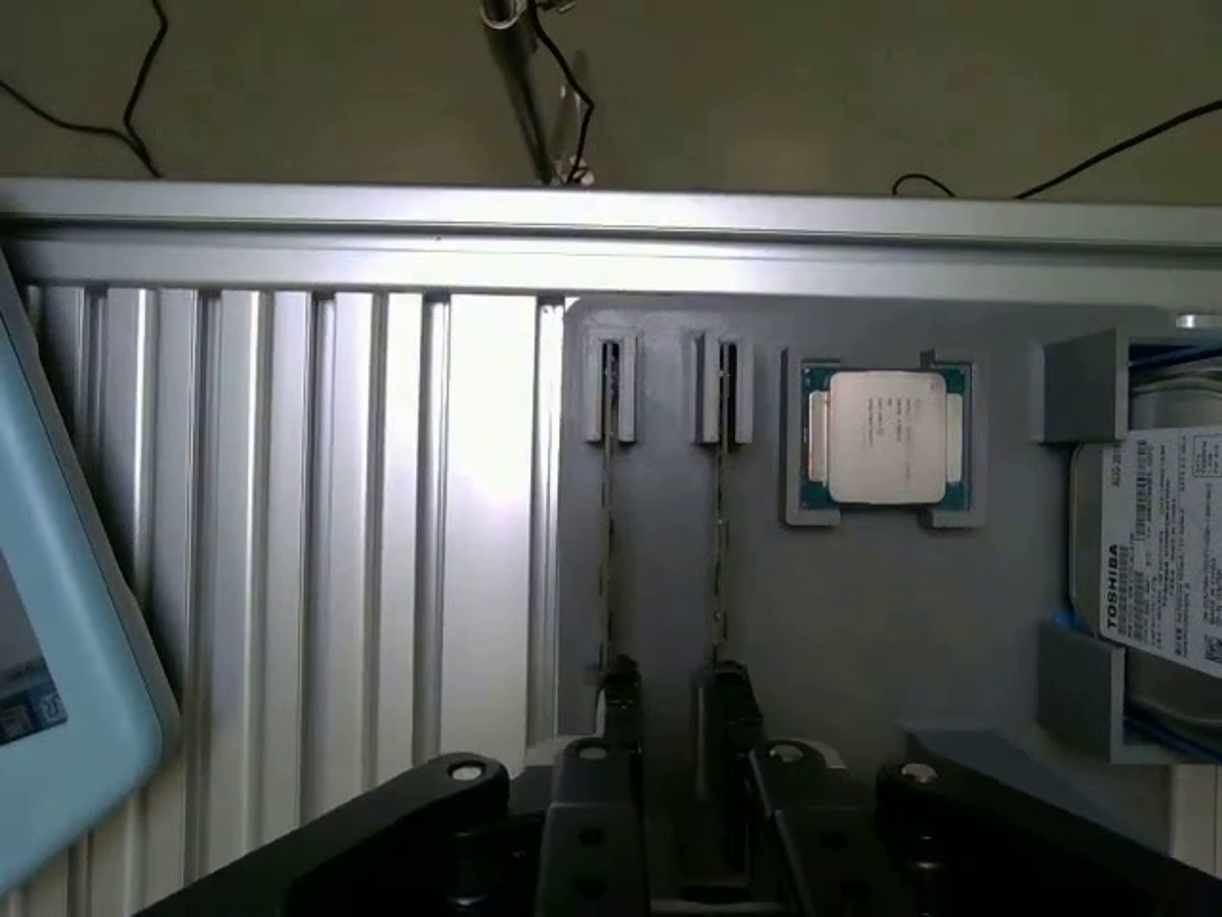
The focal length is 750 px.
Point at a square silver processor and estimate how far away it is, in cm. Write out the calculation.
Pixel: (884, 444)
Edges: (884, 371), (884, 503)
Span in the image = 503 - 371 = 132 px
True span ≈ 4.1 cm
Distance = focal length · true span / span in the image = 750 · 4.1 / 132 = 23.3 cm
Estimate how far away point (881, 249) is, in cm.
26.1
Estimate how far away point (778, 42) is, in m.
1.113
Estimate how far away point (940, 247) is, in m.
0.260
